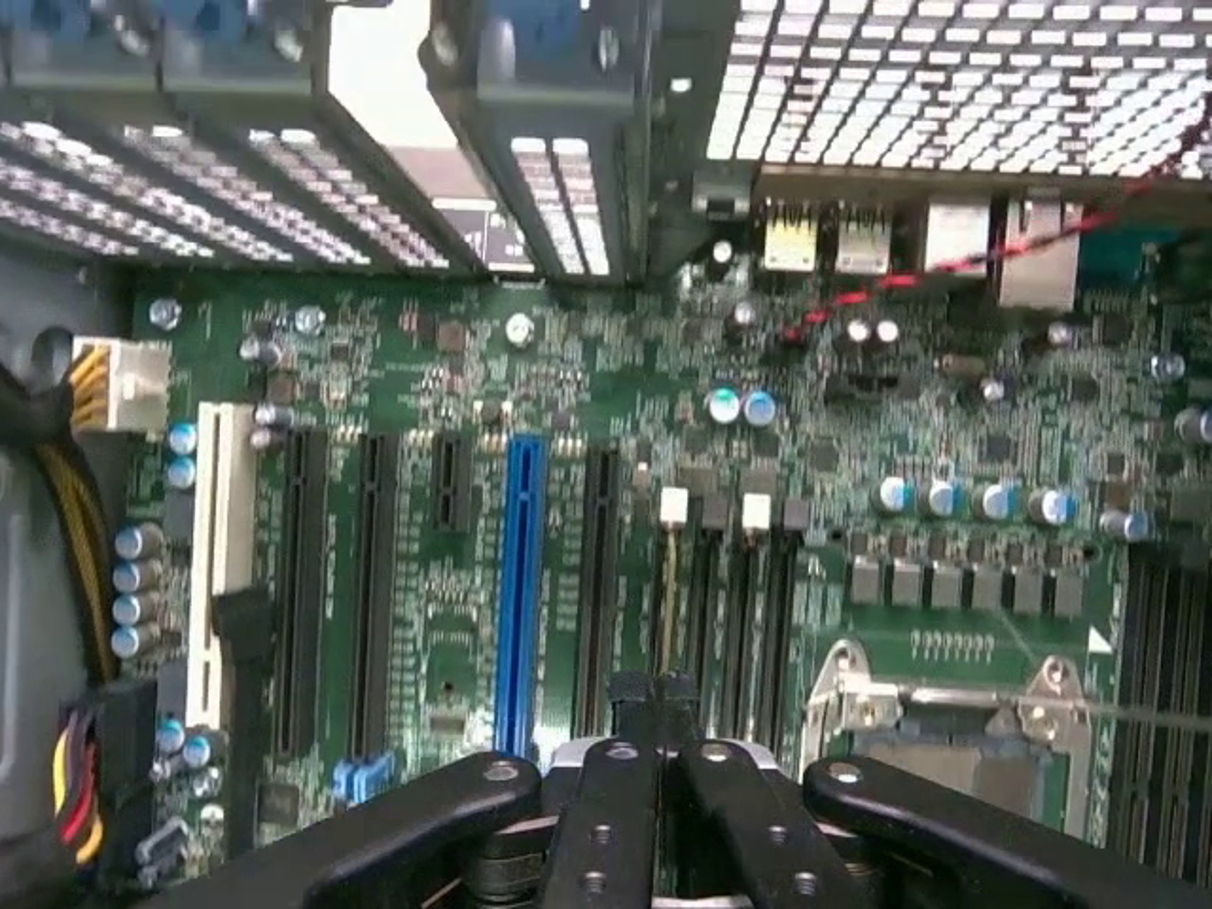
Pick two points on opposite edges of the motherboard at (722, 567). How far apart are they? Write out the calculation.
True span ≈ 26.9 cm
Endpoints: (129, 574), (1129, 563)
Span in pixels = sqrt((1129 - 129)^2 + (574 - 563)^2) = 1000 px
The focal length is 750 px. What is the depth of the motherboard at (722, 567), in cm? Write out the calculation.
Distance from the camera = focal length * true span / span in pixels = 750 * 26.9 / 1000 = 20.2 cm
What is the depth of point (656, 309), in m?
0.201
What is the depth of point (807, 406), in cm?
19.9
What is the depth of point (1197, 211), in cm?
16.8
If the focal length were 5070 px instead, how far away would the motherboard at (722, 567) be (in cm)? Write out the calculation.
Distance from the camera = focal length * true span / span in pixels = 5070 * 26.9 / 1000 = 136.4 cm
